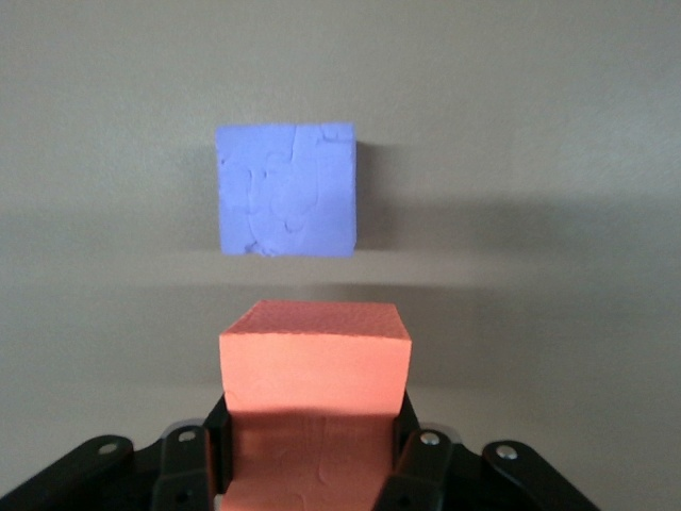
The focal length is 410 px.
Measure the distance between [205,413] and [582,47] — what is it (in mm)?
311

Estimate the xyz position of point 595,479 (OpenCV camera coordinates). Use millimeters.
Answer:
(161, 140, 261)

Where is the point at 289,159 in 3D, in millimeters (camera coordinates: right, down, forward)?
(-24, -44, 181)

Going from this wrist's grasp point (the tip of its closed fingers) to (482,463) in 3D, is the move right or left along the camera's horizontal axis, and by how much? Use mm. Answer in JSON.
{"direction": "right", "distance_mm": 48}

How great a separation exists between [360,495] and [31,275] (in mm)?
253

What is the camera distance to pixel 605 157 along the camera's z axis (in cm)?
22.8

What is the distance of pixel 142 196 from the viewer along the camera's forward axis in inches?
9.77

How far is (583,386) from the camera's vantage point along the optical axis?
0.25m

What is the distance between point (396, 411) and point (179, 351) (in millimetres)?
185

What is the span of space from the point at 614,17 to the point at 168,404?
1.135 feet

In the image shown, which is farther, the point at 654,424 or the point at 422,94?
the point at 654,424

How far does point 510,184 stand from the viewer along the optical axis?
23.4 centimetres

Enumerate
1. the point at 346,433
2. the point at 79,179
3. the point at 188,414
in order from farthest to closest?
the point at 188,414
the point at 79,179
the point at 346,433

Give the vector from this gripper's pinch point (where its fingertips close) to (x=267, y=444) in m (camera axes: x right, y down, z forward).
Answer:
(-0.013, -0.006, -0.038)

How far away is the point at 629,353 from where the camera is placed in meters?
0.25

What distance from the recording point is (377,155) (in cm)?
23.6

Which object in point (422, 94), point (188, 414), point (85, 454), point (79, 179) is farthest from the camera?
point (188, 414)

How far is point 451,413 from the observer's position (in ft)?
0.85

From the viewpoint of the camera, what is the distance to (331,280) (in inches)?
9.83

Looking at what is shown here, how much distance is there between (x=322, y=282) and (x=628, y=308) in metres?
0.18

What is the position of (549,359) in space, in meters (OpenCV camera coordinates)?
(0.125, 0.060, 0.250)

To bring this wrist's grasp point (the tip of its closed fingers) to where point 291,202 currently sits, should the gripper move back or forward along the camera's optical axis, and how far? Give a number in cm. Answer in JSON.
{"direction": "forward", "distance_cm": 2.0}

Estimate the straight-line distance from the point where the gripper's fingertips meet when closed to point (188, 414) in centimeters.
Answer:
14.7

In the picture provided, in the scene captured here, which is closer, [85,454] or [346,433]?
[85,454]

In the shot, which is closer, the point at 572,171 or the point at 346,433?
the point at 346,433

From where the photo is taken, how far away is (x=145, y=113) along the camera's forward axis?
23.9cm

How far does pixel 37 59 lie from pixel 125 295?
0.15m
